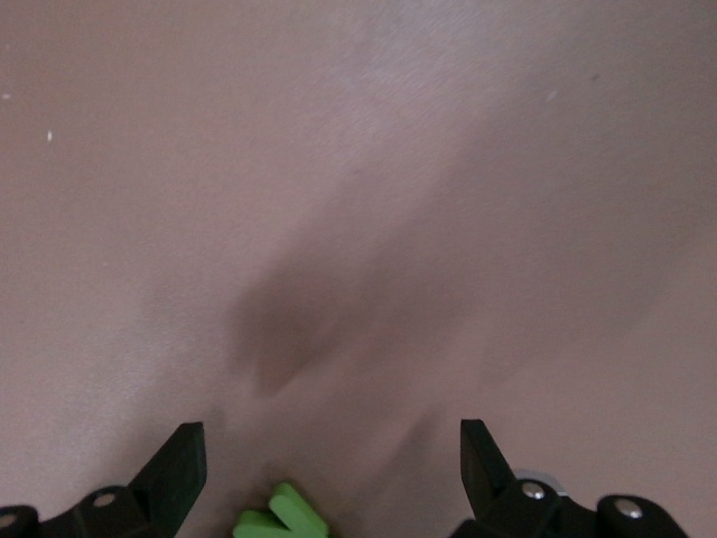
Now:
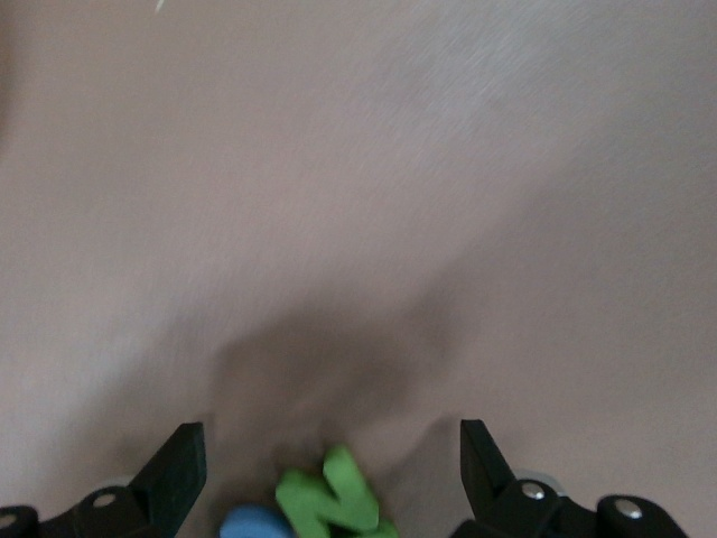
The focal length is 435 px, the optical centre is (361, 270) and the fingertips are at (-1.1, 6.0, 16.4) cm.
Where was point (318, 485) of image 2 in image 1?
[271, 520]
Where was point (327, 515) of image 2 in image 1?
out of view
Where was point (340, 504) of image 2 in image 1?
[292, 534]
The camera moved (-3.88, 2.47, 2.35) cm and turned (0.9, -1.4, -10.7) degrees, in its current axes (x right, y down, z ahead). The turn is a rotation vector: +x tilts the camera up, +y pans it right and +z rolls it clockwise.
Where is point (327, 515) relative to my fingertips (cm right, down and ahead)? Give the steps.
Match in image 1: out of view, so can't triangulate
Depth by eye: about 15.8 cm
Right of the camera = (x - centre x) * depth / focal length = (327 - 361) * 15.8 / 435 = -1.2 cm
Down from the camera = (y - centre y) * depth / focal length = (515 - 270) * 15.8 / 435 = 8.9 cm
From the fingertips = (right, down, depth) - fingertips = (-1.2, 8.9, 15.8) - (-1.1, 6.0, 16.4) = (-0.1, 2.9, -0.6) cm
Between the fingers? no
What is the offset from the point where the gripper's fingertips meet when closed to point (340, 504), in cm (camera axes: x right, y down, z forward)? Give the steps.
Match in image 1: (292, 534)
Lens distortion: small
Without the rotation = (292, 534) rotated by (-0.9, 1.4, 10.7) degrees = (254, 525)
Shift in x = 254 - 340 = -86 px
Pixels from centre = 254 - 361 = -107 px
Depth = (focal length * move right - pixels from centre * move ahead) / shift = (435 * (-3.88) - (-107) * 2.35) / (-86) = (-1687.8 - (-251.45)) / (-86) = -1436.35 / (-86) = 16.7 cm
Right of the camera = (x - centre x) * depth / focal length = (340 - 361) * 16.7 / 435 = -0.8 cm
Down from the camera = (y - centre y) * depth / focal length = (504 - 270) * 16.7 / 435 = 9.0 cm
From the fingertips = (right, down, depth) - fingertips = (-0.8, 9.0, 16.7) - (-1.1, 6.0, 16.4) = (0.3, 3.0, 0.3) cm
Between the fingers? no
